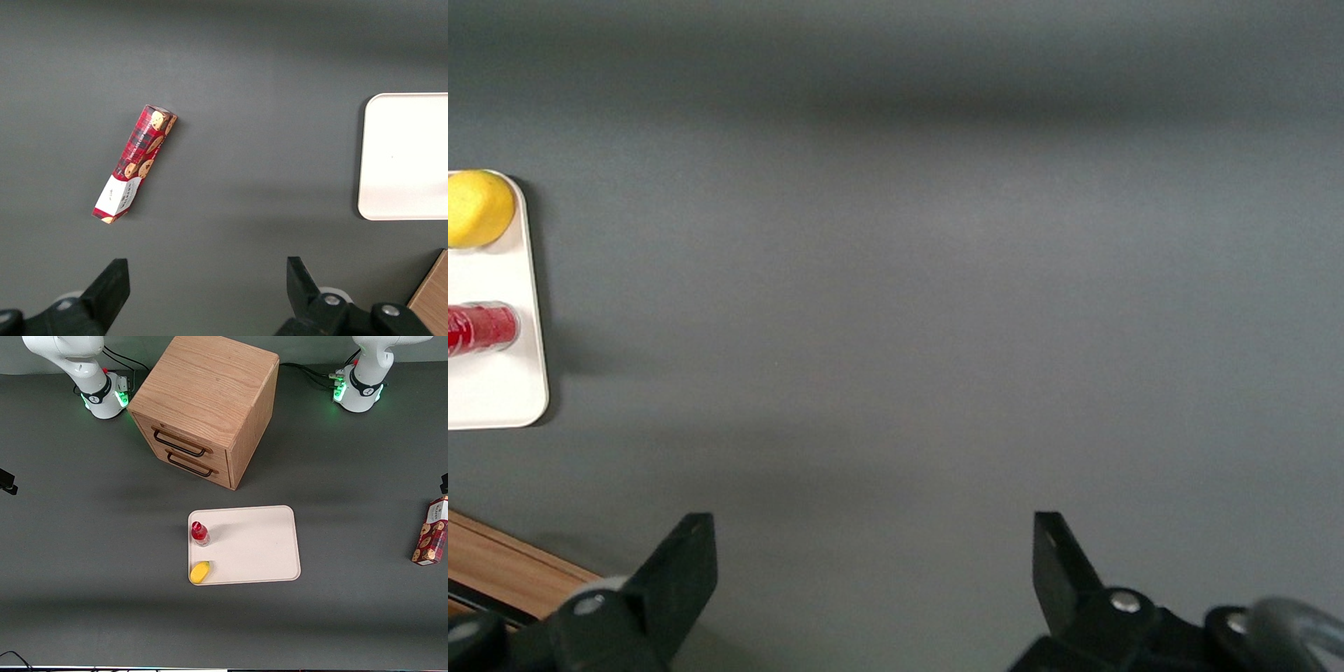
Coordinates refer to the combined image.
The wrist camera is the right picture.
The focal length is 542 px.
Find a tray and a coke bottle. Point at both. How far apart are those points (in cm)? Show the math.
Tray: at (506, 399), depth ≈ 56.7 cm
Coke bottle: at (480, 330), depth ≈ 50.7 cm
Difference in the image plane ≈ 7.5 cm
Depth difference = 56.7 − 50.7 = 6.0 cm
Total distance = √(difference in the image plane² + depth difference²) = √(7.5² + 6.0²) = 9.6 cm
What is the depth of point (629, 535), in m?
0.58
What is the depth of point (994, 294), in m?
0.57
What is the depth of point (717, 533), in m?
0.59
